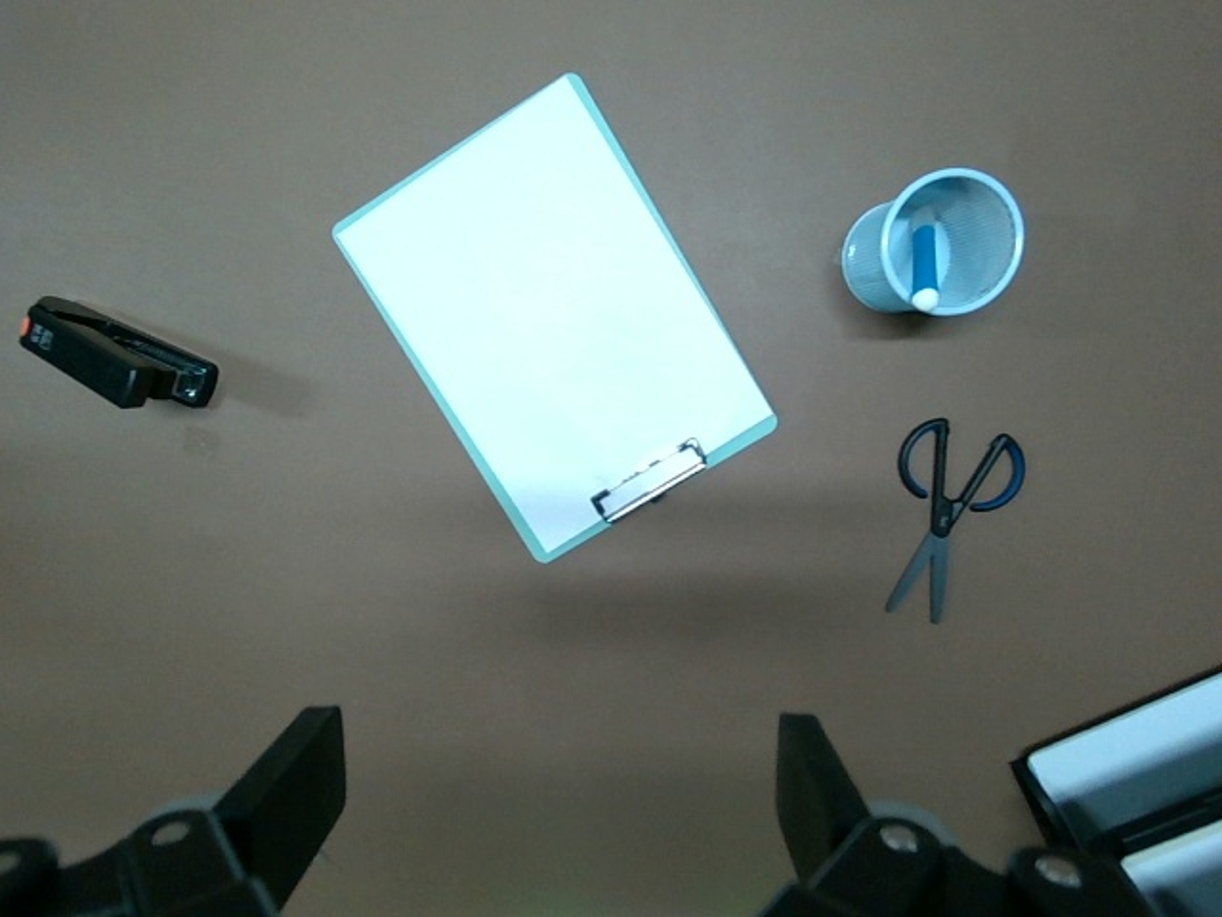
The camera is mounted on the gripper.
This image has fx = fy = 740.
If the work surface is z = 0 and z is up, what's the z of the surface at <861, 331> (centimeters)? Roughly 0.0cm.
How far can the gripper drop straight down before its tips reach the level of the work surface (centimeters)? Roughly 42.4cm.
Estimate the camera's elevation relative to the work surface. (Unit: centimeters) Roughly 57.8cm.
